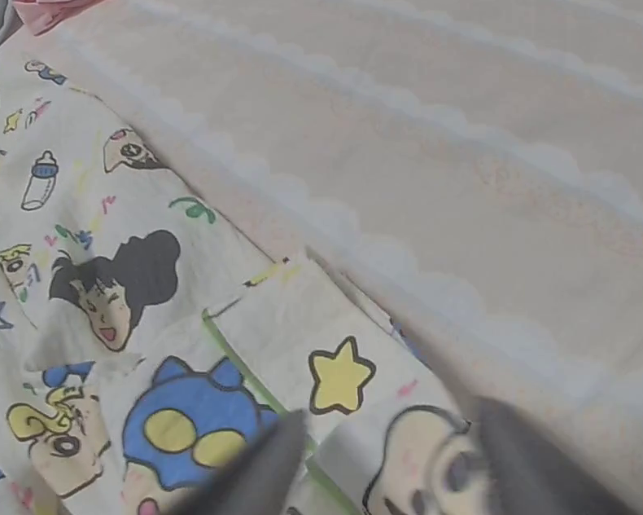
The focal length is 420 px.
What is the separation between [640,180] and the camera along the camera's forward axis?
0.146m

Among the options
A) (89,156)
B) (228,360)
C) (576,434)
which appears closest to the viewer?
(576,434)

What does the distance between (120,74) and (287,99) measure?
160 millimetres

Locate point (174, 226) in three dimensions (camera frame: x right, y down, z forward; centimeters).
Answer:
(-6.3, -1.2, 17.7)

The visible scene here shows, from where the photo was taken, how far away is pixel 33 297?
0.166 metres

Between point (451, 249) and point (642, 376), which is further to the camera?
point (451, 249)

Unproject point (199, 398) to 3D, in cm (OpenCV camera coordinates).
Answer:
(-3.8, 4.3, 12.8)

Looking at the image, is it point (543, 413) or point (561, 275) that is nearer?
point (543, 413)

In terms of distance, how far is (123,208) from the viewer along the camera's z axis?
0.186m

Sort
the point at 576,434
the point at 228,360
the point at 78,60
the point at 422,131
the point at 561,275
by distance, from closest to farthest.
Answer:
the point at 576,434 → the point at 561,275 → the point at 228,360 → the point at 422,131 → the point at 78,60

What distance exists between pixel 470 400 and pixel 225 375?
0.088 metres

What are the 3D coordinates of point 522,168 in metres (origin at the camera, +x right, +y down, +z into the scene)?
(0.086, -0.037, 0.166)

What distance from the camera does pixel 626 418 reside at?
108 mm

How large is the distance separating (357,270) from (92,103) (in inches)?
7.70

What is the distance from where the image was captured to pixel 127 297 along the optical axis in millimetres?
168

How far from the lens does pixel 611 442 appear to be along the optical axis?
10.6 centimetres

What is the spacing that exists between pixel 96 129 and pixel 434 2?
0.232 meters

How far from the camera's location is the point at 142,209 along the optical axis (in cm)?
18.2

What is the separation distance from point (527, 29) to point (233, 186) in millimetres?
196

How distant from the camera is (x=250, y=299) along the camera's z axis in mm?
174

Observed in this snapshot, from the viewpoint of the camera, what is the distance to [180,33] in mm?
304

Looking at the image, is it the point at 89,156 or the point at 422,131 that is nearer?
the point at 422,131
